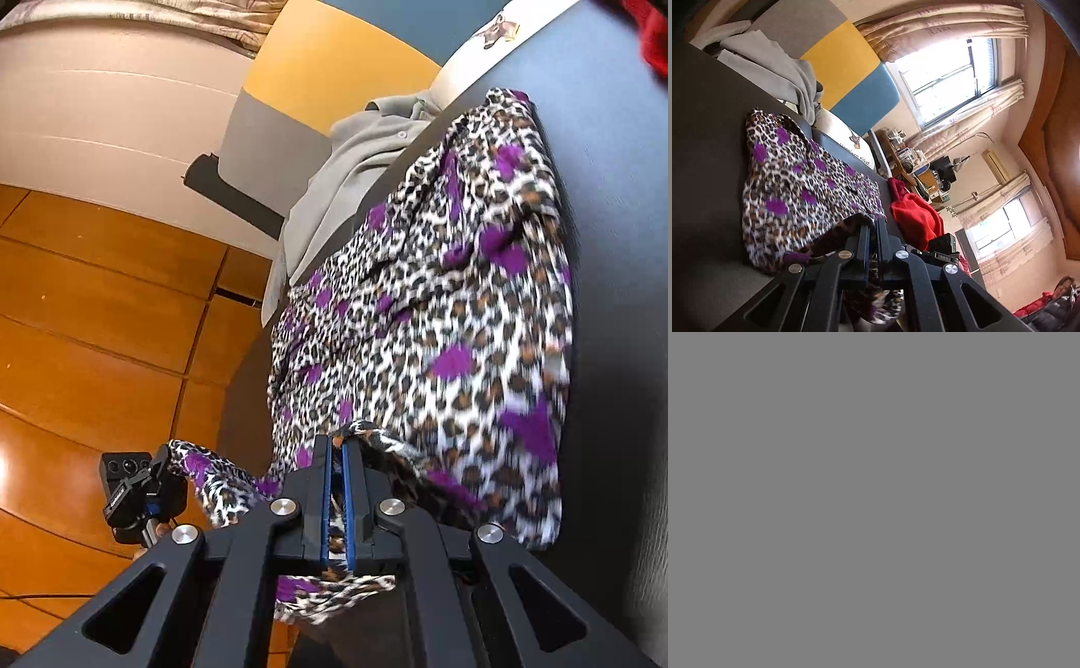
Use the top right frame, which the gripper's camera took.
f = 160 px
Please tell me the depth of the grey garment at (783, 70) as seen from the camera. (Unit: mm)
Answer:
493 millimetres.
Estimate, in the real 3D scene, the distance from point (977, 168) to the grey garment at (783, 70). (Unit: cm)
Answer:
350.6 centimetres.
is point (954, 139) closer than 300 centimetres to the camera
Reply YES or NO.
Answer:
YES.
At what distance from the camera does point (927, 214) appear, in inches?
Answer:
27.1 inches.
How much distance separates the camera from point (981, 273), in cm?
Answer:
204.2 centimetres.
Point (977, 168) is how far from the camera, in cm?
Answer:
291.8 centimetres.
